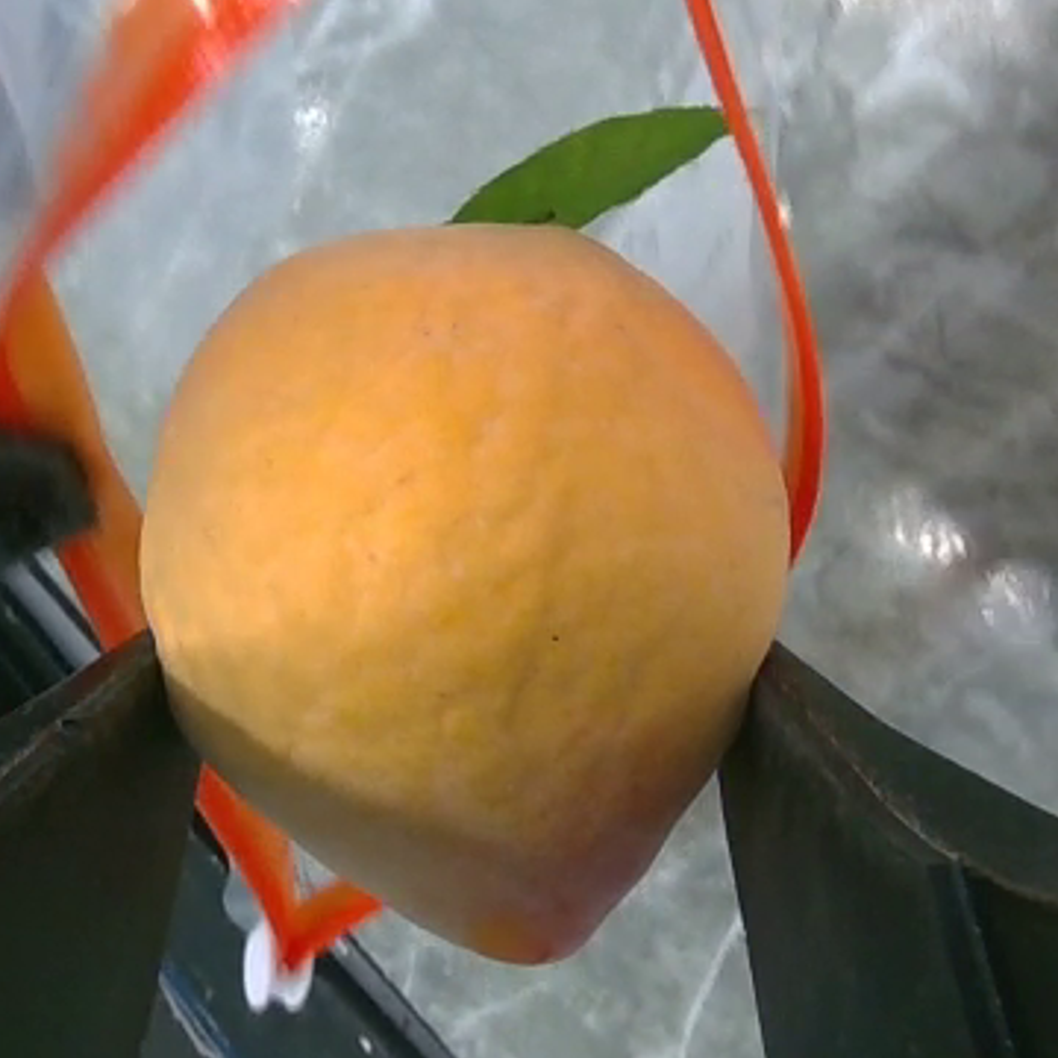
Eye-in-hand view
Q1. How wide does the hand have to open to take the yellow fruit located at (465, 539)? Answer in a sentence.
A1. From the image, the width of the yellow fruit located at (465, 539) is estimated at 70 mm.

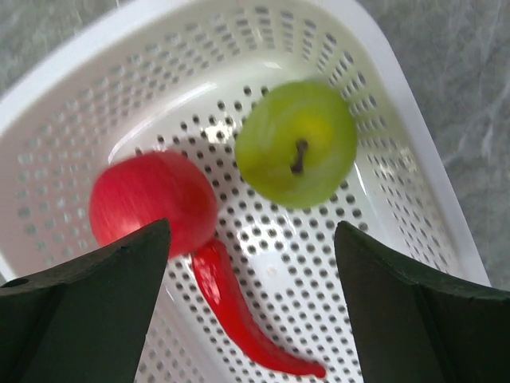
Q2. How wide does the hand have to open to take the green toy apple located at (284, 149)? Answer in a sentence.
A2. From the image, the width of the green toy apple located at (284, 149) is estimated at 64 mm.

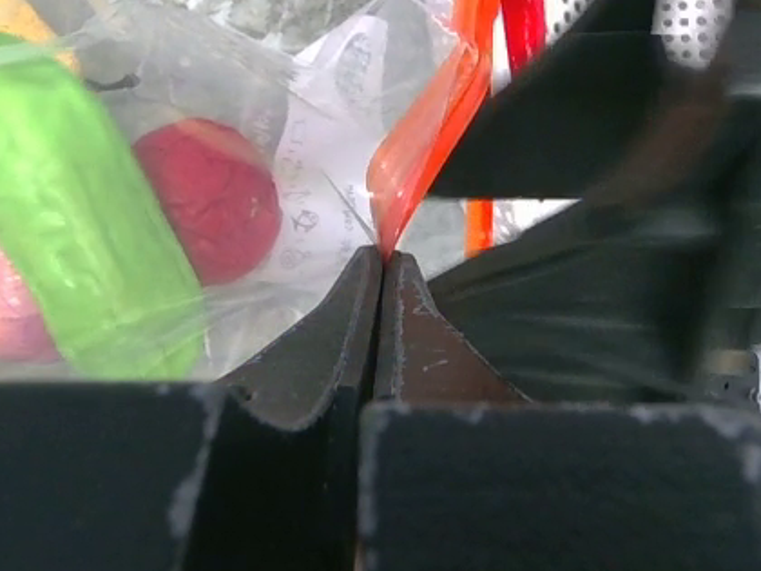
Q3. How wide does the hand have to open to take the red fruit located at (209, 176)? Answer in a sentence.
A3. From the image, the width of the red fruit located at (209, 176) is estimated at 46 mm.

